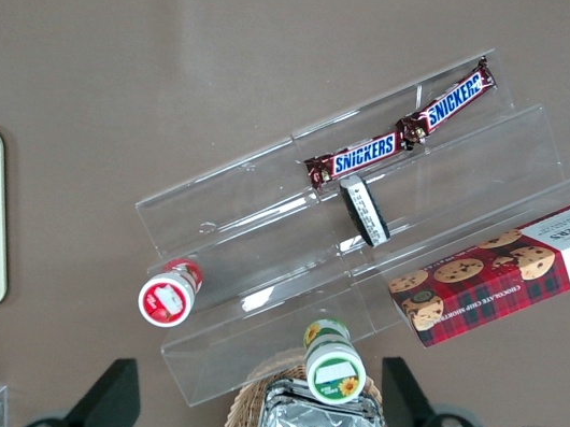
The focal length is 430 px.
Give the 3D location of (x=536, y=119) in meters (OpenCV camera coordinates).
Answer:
(0.325, -0.121, 0.552)

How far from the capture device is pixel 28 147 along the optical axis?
562 millimetres

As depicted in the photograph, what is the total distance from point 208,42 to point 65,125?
0.21 metres

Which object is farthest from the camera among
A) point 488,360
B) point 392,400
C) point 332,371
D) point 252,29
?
point 488,360

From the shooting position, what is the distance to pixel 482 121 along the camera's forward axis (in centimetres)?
55.7

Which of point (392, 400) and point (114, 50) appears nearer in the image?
point (392, 400)

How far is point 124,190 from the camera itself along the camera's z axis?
0.57 metres

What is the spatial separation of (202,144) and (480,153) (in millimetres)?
365

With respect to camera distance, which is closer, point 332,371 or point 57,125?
point 332,371

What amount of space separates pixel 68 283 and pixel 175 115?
0.27 meters

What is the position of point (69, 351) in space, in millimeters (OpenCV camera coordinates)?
(-300, 192, 602)

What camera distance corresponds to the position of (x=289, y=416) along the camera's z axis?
535 mm

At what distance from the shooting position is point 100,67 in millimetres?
548

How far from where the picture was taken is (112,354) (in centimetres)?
61.9

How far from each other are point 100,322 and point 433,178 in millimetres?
496

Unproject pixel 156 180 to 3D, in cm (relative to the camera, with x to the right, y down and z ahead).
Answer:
(-16.9, -4.4, 56.6)

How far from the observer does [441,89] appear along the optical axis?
0.55 metres

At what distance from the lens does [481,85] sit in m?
0.50

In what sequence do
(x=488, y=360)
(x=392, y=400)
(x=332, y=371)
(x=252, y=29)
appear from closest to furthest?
(x=392, y=400) → (x=332, y=371) → (x=252, y=29) → (x=488, y=360)

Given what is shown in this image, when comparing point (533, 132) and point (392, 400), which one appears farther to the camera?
point (533, 132)

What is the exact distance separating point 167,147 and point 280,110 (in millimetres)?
155

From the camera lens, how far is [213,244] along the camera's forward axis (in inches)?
22.53

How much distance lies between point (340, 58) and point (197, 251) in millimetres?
314
